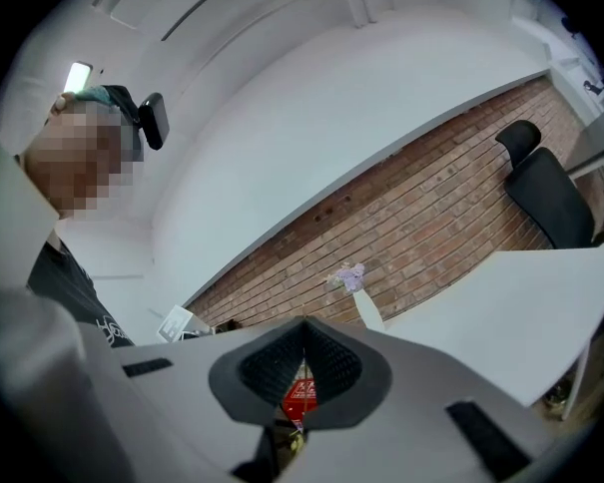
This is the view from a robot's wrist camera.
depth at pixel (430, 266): 56.8 centimetres.
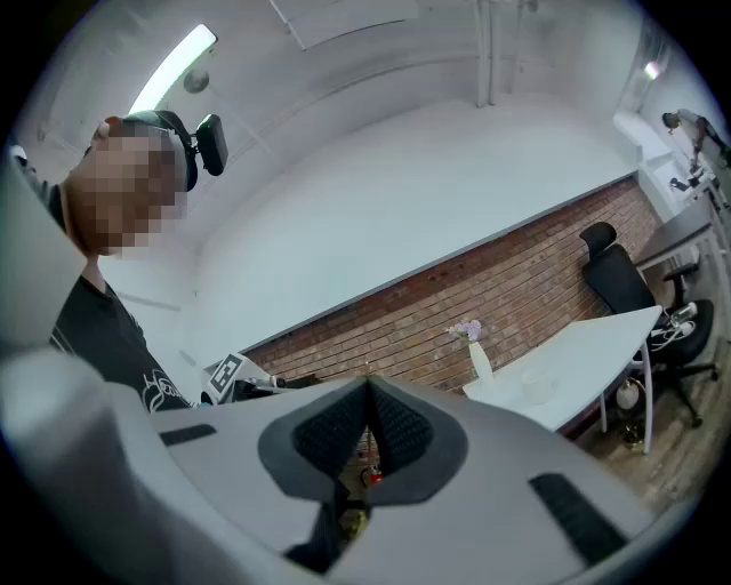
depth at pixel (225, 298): 141.9 centimetres.
